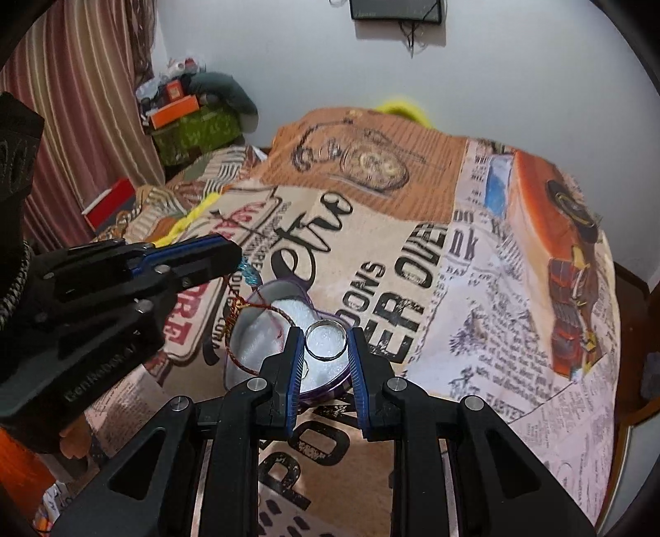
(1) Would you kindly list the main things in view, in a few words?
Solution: Robot gripper, ring, jewellery box, bracelet, printed fabric, curtain, stacked boxes
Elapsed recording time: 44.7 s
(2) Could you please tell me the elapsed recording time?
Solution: The elapsed recording time is 44.7 seconds.
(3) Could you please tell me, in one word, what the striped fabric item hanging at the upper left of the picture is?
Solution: Curtain
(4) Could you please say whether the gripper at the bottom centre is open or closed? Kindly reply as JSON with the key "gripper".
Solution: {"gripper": "open"}
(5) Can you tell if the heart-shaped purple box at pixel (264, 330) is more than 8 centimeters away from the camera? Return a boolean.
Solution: True
